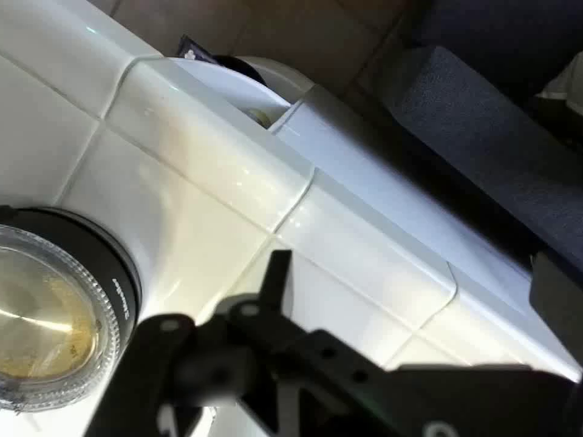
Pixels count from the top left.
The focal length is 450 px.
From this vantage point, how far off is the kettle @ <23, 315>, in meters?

Estimated at 0.353 m.

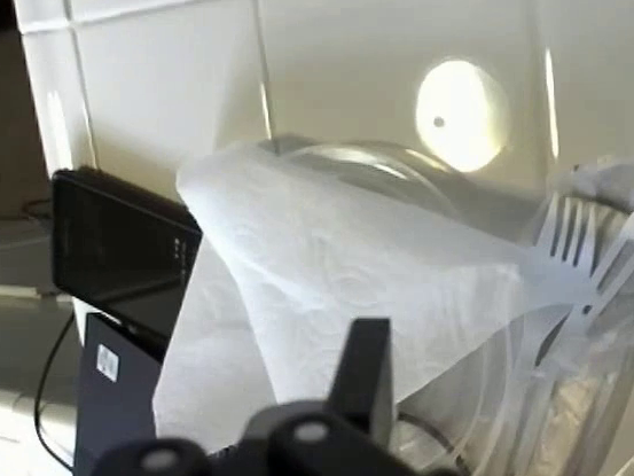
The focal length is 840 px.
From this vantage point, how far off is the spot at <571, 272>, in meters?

Estimated at 0.311 m.

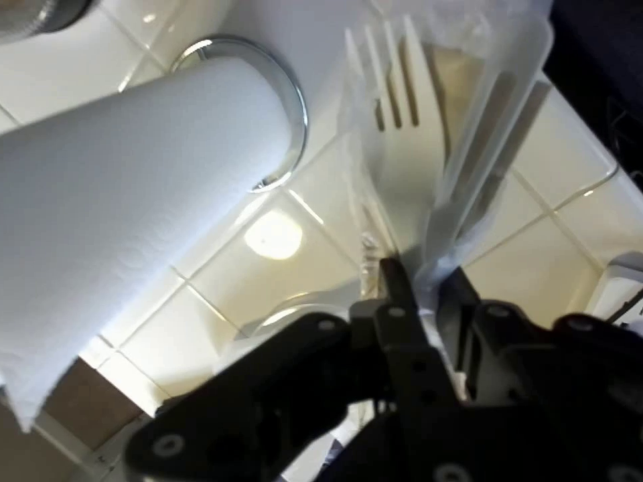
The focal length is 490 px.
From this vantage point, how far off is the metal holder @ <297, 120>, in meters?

Estimated at 0.397 m.

